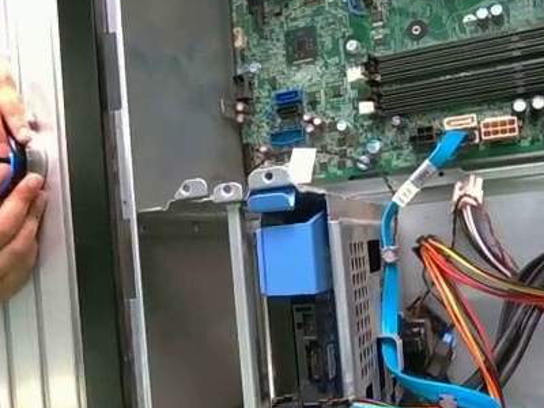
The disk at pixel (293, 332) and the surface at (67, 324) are 0.30 m apart.
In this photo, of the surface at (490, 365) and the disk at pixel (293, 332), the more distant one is the surface at (490, 365).
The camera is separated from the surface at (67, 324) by 0.44 m.
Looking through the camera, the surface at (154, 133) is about 0.28 m away.
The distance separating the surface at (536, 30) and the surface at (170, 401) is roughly 0.27 m.
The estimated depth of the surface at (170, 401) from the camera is 0.25 m.
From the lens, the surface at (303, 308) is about 0.20 m away.
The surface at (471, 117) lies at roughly 0.30 m from the camera.
